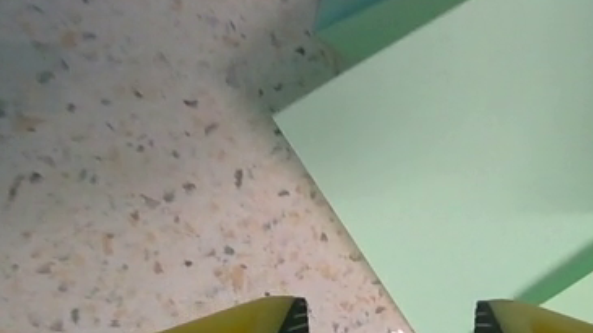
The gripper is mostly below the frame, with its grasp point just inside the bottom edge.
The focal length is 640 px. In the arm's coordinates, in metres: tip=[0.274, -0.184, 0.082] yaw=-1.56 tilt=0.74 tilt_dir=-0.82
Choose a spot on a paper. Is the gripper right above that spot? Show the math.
Paper: at (483, 145)
Spot straight below the gripper: (226, 235)
Gap right in the picture: about 0.061 m
Gap up in the picture: about 0.021 m
Picture right, in the arm's axes = (cos(yaw), sin(yaw)) = (cos(-1.56), sin(-1.56)) = (0.011, -1.000)
Picture up, in the arm's axes = (-sin(yaw), cos(yaw)) = (1.000, 0.011)
Move = gap right * picture right + gap up * picture up = 0.061 * (0.011, -1.000) + 0.021 * (1.000, 0.011) = (0.022, -0.061) m
Target = tip + move = (0.274, -0.184) + (0.022, -0.061) = (0.296, -0.245) m
Distance to move = sqrt(0.022^2 + (-0.061)^2) = 0.065 m
Lined up (within 0.02 m)? 0.065 >= 0.02, so no
